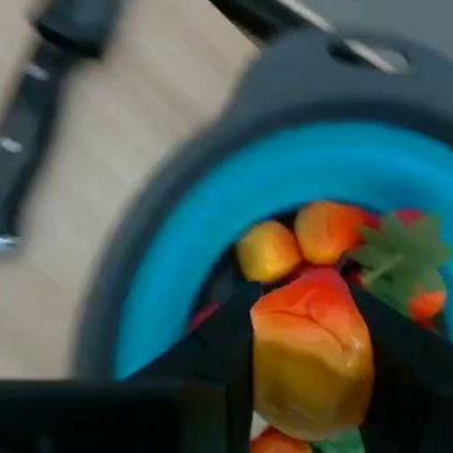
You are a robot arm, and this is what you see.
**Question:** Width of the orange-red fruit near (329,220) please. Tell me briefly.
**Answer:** I'd say 31 millimetres.

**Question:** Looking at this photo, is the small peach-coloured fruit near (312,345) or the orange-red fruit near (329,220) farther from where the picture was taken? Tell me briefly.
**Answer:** Looks like the orange-red fruit.

